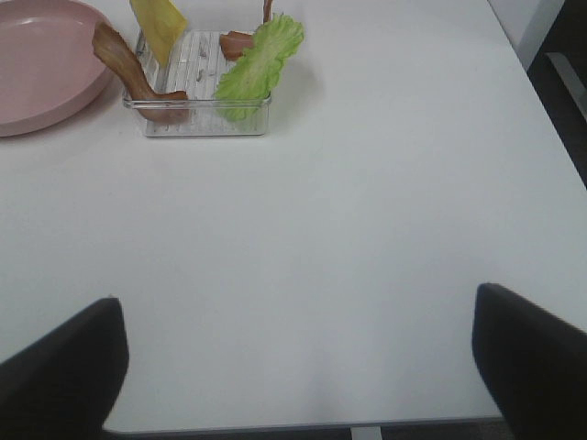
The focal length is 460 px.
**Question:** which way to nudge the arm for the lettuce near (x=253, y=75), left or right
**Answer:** left

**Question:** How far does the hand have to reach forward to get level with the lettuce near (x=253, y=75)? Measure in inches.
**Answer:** ~13.8 in

